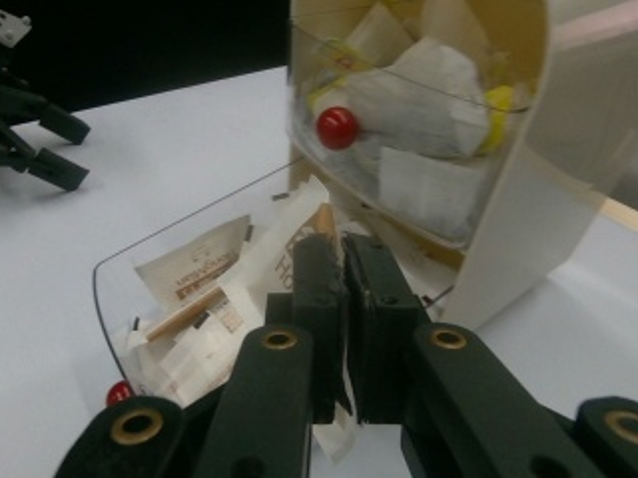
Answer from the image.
(1) If the packets at x=204, y=269 and the red knob were lined up directly in front of the lens without changing how far each is from it, which would stay fully visible, the packets at x=204, y=269 or the red knob?
Solution: the red knob
(2) In Hebrew reading order, which of the red knob or the packets at x=204, y=269 would be read last?
Solution: the packets
(3) Were the wrist camera rolled upside down about its lens axis, would the packets at x=204, y=269 show up to the right or left of the red knob?
Solution: right
(4) If this scene were split into depth-ordered layers for compositing, would the layer for the red knob sit above the layer for the packets at x=204, y=269?
Solution: yes
(5) On which side should I place a label so it sits over the box at x=563, y=150, right or left?
Solution: right
